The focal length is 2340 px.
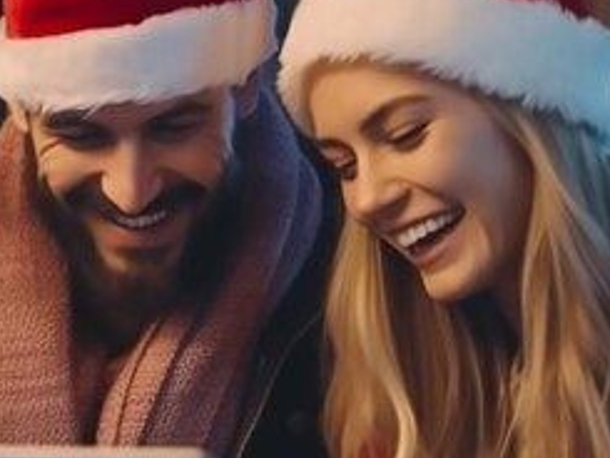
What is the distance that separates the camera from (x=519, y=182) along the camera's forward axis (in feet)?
6.02

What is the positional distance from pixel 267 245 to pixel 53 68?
256mm

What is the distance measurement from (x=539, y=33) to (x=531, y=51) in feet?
0.09

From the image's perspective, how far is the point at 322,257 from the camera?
2231 mm

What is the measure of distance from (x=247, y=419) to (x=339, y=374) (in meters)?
0.22

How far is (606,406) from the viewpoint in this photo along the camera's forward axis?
180 centimetres

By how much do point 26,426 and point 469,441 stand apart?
455 mm

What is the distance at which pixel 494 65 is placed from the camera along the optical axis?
184 cm

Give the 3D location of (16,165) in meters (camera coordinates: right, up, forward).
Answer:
(-0.28, 0.06, 2.23)

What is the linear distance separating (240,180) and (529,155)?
411 mm

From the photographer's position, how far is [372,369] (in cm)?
188

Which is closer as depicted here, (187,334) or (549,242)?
(549,242)

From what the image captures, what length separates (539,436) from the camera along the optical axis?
1.78 meters

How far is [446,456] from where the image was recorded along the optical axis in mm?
1831

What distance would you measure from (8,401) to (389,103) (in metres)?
0.49

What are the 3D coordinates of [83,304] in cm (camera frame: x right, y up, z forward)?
(-21, -7, 222)

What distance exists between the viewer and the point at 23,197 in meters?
2.19

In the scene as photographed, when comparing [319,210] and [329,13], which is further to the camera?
[319,210]

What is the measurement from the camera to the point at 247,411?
212cm

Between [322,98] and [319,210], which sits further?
[319,210]

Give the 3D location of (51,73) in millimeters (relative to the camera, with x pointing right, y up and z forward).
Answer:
(-225, 138, 2067)
